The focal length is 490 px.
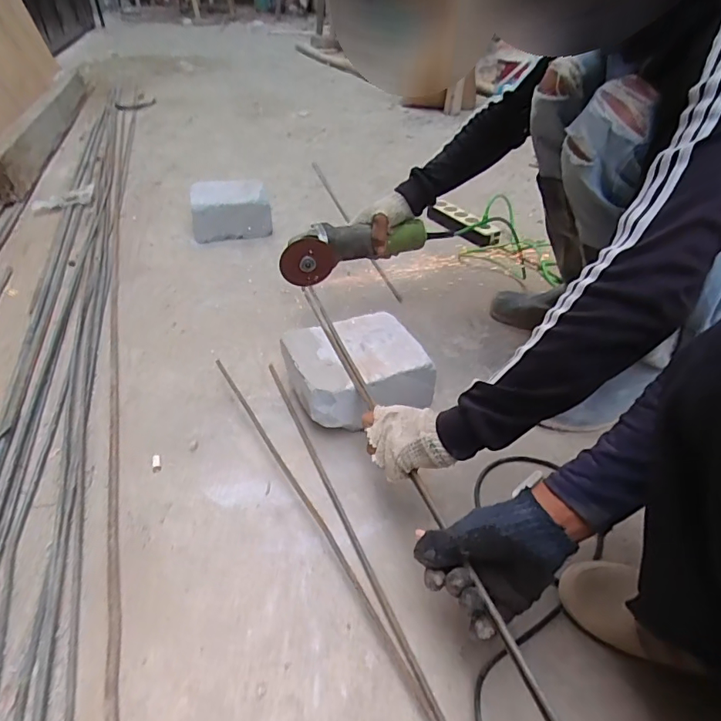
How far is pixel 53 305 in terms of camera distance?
3.433 feet

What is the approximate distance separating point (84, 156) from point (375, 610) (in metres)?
2.198

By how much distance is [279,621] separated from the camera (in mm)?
532

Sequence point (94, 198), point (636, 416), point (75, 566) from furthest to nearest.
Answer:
point (94, 198) → point (75, 566) → point (636, 416)

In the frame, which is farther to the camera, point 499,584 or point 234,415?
point 234,415

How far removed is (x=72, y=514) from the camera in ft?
2.096

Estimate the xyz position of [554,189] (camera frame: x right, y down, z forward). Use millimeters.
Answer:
(320, -282, 820)

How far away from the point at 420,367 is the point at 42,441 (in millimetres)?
584

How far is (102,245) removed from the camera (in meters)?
1.317

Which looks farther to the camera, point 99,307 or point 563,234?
point 99,307

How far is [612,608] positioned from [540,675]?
10.3cm

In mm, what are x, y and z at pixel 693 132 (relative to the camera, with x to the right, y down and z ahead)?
(299, -205, 448)

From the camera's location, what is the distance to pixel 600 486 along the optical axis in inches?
16.97

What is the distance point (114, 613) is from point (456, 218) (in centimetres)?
119.8

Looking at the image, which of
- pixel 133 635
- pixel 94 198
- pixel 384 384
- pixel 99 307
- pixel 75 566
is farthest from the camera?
pixel 94 198

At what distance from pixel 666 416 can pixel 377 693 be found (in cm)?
38.0

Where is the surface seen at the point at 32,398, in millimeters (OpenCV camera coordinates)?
(-549, 64, 814)

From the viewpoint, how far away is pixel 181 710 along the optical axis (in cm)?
46.5

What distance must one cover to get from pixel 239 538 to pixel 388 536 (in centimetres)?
19.0

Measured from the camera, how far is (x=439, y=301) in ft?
3.224

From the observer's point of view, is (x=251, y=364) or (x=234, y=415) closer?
(x=234, y=415)

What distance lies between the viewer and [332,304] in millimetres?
973

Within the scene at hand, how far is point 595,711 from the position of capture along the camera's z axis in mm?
474
